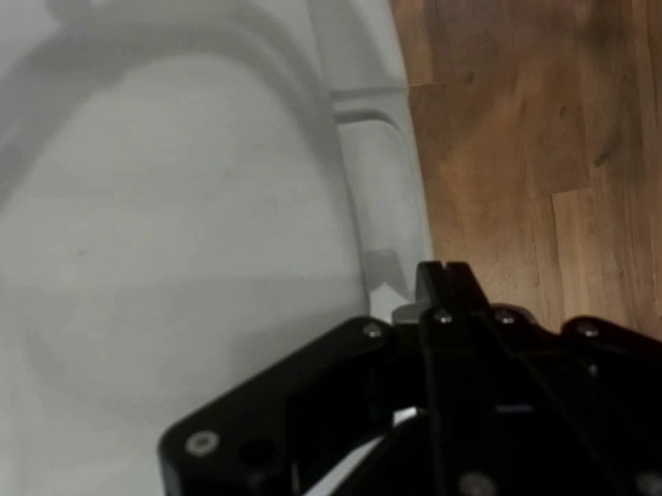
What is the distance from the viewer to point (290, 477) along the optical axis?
8.9 cm

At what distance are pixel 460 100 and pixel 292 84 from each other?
745 millimetres

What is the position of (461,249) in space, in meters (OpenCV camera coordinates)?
(0.225, 0.002, 0.861)

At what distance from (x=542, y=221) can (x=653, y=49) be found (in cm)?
44.5

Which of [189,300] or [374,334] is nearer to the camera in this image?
[374,334]

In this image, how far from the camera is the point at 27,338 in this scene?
16.4 centimetres

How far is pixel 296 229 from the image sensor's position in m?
0.17

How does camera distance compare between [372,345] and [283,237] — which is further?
[283,237]

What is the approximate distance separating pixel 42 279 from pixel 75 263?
1.1 centimetres

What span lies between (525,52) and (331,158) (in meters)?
0.86

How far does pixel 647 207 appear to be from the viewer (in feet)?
3.31

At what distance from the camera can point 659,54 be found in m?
1.00

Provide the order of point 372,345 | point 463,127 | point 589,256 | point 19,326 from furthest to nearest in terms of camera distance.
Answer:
point 589,256
point 463,127
point 19,326
point 372,345

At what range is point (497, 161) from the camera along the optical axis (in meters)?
0.88

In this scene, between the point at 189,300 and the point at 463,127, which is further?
the point at 463,127

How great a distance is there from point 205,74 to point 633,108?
106.6 centimetres

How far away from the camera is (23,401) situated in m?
0.16

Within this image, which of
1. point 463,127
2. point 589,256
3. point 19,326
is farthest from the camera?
point 589,256

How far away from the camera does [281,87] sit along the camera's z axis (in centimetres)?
16.7

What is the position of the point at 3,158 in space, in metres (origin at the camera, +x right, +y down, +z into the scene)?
(-0.100, -0.028, 0.160)

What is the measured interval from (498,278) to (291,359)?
0.84 meters

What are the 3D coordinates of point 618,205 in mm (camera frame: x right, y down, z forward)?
(574, -85, 983)

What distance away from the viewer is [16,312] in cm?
16.3
